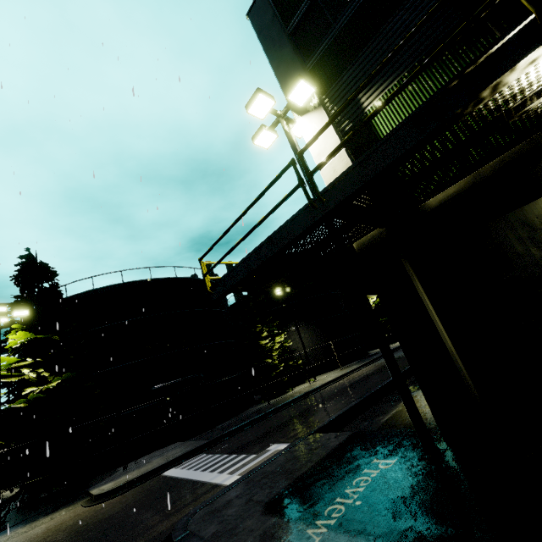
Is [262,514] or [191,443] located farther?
[191,443]

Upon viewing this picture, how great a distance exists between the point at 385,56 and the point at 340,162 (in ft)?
8.60

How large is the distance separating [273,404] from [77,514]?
13392mm

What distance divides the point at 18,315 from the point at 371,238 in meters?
19.3

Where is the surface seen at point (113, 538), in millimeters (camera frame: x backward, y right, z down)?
(-7500, -4371, 7395)

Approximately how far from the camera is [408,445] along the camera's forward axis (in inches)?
249

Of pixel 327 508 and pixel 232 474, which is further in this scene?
pixel 232 474

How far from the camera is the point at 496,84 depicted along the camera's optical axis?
293 centimetres

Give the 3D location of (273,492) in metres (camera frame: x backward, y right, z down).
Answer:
(-6.31, 0.07, 5.16)

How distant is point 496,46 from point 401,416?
32.5 feet

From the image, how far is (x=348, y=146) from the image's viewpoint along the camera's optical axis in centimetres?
753

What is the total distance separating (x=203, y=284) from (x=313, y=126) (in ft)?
65.5

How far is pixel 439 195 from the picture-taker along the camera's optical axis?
5.94 meters

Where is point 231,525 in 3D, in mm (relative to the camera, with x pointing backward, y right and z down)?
(-5520, -802, 5183)

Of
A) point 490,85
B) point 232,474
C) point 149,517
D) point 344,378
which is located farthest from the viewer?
point 344,378

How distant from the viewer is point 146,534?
23.1 ft

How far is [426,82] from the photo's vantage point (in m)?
6.09

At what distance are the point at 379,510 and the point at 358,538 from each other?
666 millimetres

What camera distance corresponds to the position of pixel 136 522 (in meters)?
8.03

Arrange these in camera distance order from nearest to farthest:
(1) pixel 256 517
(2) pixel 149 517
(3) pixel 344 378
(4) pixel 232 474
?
(1) pixel 256 517 < (2) pixel 149 517 < (4) pixel 232 474 < (3) pixel 344 378

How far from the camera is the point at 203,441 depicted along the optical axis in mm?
15164

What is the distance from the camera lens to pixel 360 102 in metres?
7.25

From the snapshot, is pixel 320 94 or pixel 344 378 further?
pixel 344 378
